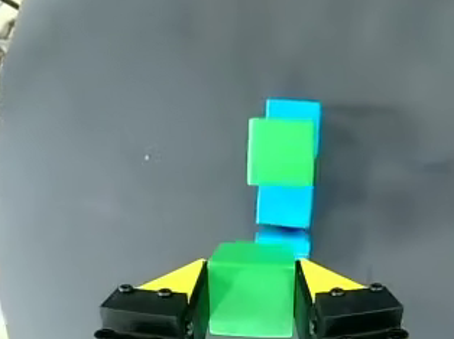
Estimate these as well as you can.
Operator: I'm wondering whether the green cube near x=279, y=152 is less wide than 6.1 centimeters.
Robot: yes
